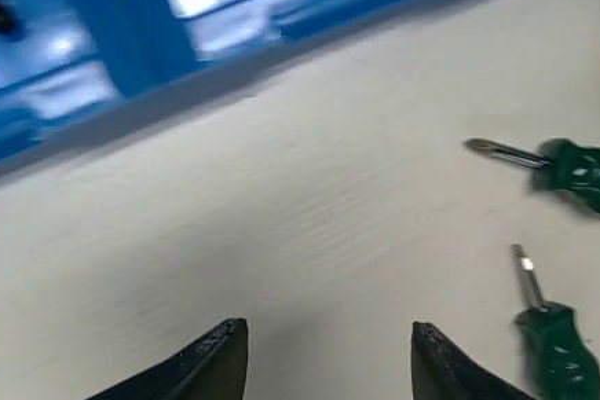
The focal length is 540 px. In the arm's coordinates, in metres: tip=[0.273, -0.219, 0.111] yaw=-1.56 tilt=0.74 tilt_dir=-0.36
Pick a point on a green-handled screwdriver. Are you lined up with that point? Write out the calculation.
Green-handled screwdriver: pixel (566, 371)
Going straight down, the gripper lands at: (267, 267)
Error right in the image: about 0.143 m
Error up in the image: about -0.056 m
Image right, in the arm's axes = (cos(yaw), sin(yaw)) = (cos(-1.56), sin(-1.56)) = (0.011, -1.000)
Image up, in the arm's axes = (-sin(yaw), cos(yaw)) = (1.000, 0.011)
Move = error right * image right + error up * image up = 0.143 * (0.011, -1.000) + (-0.056) * (1.000, 0.011) = (-0.054, -0.144) m
New position = tip + move = (0.273, -0.219) + (-0.054, -0.144) = (0.219, -0.363) m
Distance to move = sqrt((-0.054)^2 + (-0.144)^2) = 0.154 m
Lined up (within 0.02 m)? 0.154 >= 0.02, so no
